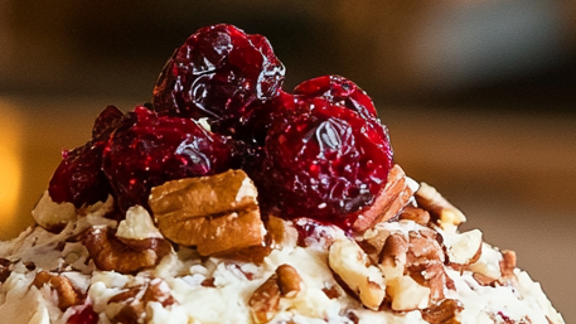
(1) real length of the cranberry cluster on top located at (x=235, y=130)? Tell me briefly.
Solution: Around 45 mm, longest side.
